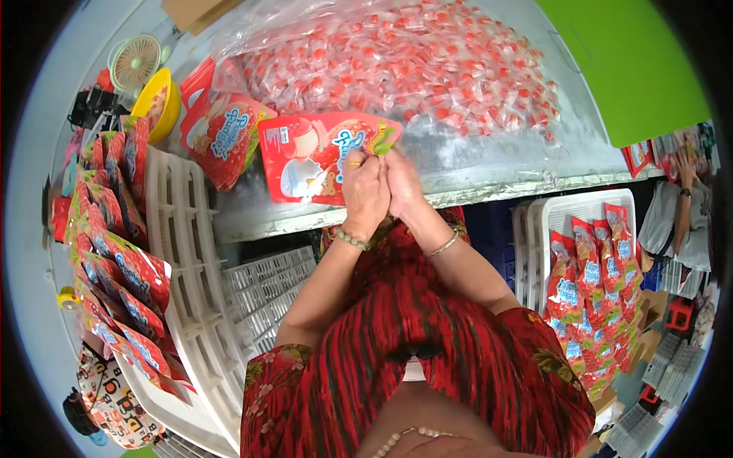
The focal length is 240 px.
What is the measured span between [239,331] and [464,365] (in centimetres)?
47.4

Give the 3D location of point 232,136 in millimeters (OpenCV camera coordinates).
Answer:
(-248, -168, 360)

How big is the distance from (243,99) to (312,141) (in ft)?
0.595

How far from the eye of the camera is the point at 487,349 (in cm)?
16.5

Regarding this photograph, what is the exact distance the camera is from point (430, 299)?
249 mm

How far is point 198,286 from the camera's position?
12.70 inches

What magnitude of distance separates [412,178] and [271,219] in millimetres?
266

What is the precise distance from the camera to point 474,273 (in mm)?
279

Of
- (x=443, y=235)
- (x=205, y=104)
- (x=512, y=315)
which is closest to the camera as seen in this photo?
(x=512, y=315)

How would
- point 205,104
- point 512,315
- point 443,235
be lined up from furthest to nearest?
point 205,104 > point 443,235 > point 512,315

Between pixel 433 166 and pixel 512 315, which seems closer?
pixel 512 315

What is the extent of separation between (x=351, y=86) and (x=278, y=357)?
16.74 inches

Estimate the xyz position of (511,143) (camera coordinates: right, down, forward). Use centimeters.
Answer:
(27.3, -16.0, 36.6)

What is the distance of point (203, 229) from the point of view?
36.0 centimetres

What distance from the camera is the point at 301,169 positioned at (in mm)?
368

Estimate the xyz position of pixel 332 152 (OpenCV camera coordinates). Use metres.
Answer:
(-0.055, -0.119, 0.359)

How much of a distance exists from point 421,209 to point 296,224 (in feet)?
0.738

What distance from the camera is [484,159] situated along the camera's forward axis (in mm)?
374

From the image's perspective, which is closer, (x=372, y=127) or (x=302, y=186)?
(x=372, y=127)

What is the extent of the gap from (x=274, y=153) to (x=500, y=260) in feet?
2.150

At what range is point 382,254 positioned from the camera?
481mm

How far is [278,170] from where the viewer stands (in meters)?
0.359

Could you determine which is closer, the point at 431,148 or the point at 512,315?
the point at 512,315
